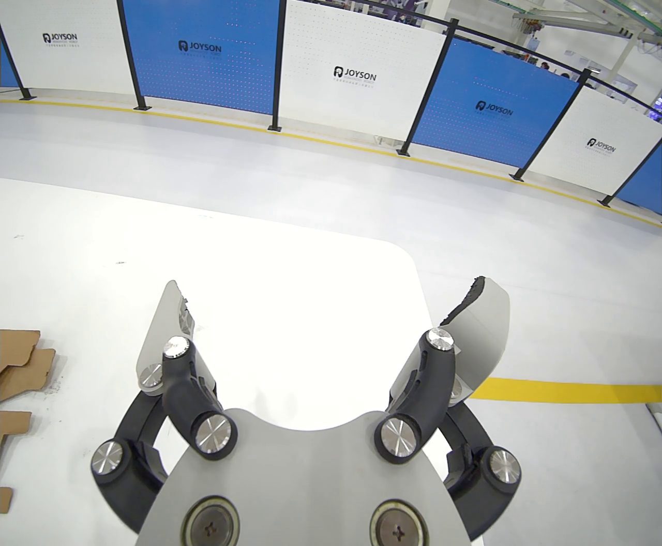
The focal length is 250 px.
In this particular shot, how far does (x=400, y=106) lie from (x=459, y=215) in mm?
1248

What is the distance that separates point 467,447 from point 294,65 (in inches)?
109.19

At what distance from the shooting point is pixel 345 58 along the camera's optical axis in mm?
2065

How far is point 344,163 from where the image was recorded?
2.16 meters

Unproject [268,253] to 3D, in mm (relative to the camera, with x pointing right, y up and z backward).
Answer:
(-68, 22, -389)

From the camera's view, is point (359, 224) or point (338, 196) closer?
point (359, 224)

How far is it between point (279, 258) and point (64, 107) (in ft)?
10.59

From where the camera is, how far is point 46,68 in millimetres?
2121

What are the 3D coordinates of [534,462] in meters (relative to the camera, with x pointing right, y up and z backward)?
(0.863, -0.740, -0.842)

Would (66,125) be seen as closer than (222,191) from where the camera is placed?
No

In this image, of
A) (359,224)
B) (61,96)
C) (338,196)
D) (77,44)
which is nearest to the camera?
(359,224)

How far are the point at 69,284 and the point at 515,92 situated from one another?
331.8cm

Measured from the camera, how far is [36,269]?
315 mm

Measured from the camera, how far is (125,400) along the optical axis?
232mm

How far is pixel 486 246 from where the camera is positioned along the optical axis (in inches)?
65.62

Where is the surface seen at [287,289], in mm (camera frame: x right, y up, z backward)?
(-34, -31, -344)

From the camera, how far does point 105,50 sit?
2071 millimetres

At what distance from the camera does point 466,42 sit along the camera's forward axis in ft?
6.22

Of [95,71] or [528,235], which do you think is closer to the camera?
[528,235]

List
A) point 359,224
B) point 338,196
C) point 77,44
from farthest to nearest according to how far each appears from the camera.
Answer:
point 77,44 → point 338,196 → point 359,224

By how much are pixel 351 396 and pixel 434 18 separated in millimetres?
2932

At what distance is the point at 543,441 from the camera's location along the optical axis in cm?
89.7

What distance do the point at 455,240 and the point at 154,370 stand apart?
1891 millimetres
